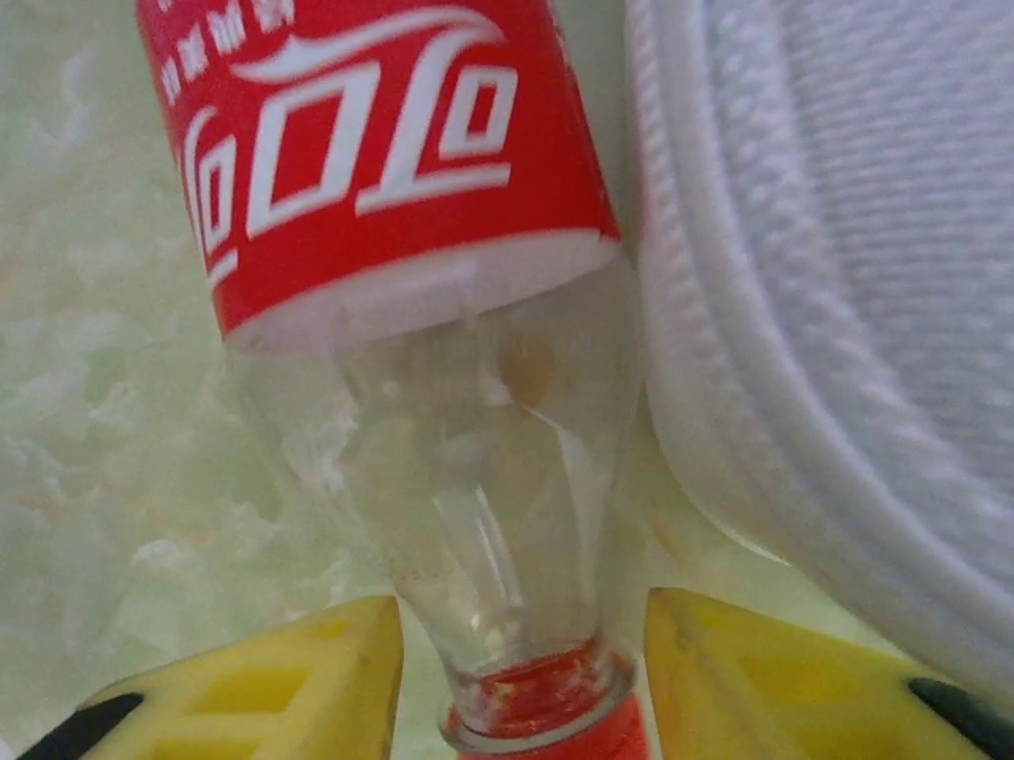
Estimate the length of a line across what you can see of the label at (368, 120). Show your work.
Actual size: about 5.4 cm
Endpoints: (178, 168), (571, 71)
Apparent size = sqrt((571 - 178)^2 + (168 - 71)^2) = 405 px
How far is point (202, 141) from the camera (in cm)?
7.4
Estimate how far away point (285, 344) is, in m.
0.074
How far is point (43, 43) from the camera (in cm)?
16.0
